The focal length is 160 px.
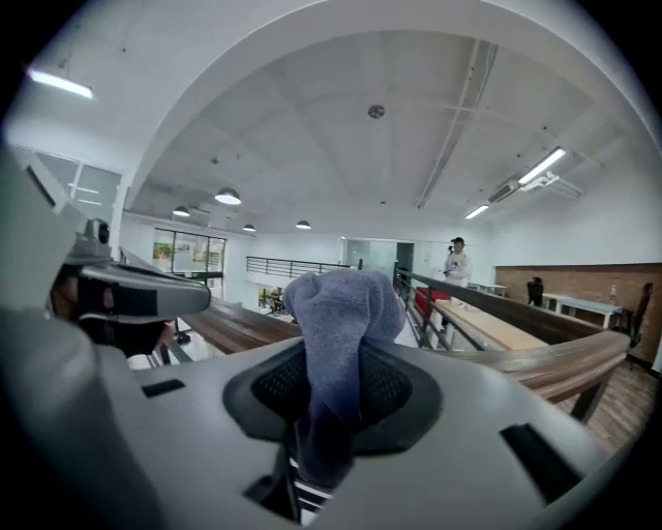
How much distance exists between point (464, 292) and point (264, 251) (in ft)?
28.51

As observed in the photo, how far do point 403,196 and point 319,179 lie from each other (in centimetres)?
303.9

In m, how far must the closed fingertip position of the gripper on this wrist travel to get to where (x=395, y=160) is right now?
4.32

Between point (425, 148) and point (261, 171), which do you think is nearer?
point (425, 148)

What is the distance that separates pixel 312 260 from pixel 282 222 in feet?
7.64

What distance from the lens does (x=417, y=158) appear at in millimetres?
3007

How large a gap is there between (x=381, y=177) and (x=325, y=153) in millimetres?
1795

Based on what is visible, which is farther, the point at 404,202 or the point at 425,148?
the point at 404,202

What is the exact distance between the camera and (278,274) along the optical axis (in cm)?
768.4

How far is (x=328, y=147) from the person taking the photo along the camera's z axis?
10.262 ft

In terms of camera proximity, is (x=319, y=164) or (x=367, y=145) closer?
(x=367, y=145)

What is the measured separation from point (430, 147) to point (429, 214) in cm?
332.3

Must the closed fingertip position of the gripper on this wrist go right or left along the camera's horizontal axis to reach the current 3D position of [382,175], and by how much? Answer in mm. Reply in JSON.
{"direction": "right", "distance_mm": 1437}

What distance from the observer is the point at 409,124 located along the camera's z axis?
2.10 meters

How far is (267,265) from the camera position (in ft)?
26.11

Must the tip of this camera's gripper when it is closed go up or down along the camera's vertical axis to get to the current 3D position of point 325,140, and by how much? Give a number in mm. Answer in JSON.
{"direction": "up", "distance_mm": 2648}

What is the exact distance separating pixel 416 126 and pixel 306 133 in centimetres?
213.8

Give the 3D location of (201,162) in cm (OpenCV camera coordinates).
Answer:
(-365.9, -275.2, 316.0)

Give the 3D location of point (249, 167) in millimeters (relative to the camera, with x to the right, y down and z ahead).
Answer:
(-2371, -2686, 3805)

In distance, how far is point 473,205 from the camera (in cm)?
412.3

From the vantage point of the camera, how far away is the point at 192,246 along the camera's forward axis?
18.789 ft

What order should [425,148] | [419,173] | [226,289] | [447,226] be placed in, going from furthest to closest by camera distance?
1. [226,289]
2. [447,226]
3. [419,173]
4. [425,148]

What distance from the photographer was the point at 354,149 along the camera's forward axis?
312.6cm

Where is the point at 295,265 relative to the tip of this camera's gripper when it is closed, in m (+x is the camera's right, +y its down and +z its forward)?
(-1.781, 0.193, 7.338)

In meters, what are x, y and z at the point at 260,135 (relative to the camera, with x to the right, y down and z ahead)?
(-1.544, -2.688, 2.642)

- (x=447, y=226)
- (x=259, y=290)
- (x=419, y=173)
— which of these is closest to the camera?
(x=419, y=173)

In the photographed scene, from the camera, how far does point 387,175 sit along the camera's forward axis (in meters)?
3.99
